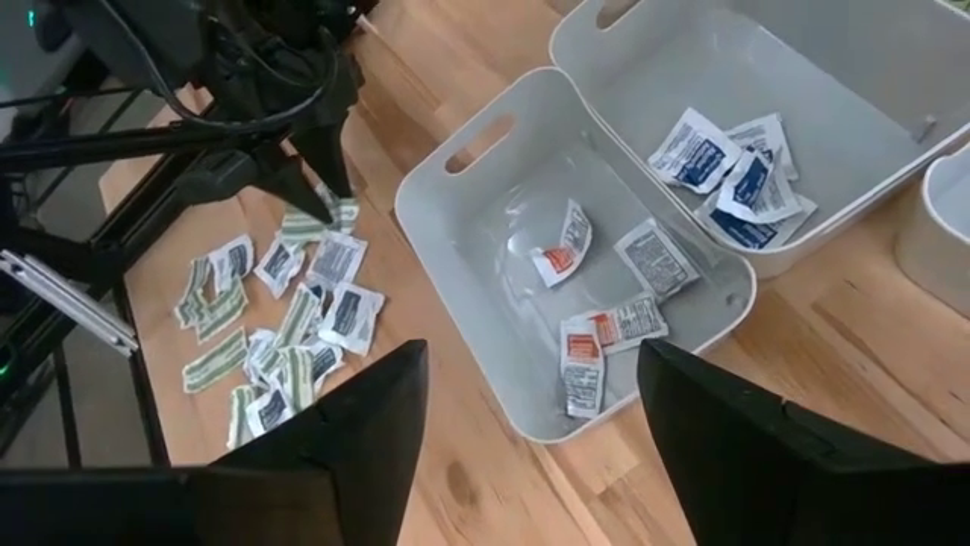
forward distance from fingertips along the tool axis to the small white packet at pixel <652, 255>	20.2 cm
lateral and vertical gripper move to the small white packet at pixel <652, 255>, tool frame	right 9.0 cm, down 4.5 cm
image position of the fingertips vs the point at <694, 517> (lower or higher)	higher
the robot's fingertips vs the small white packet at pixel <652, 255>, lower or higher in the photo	lower
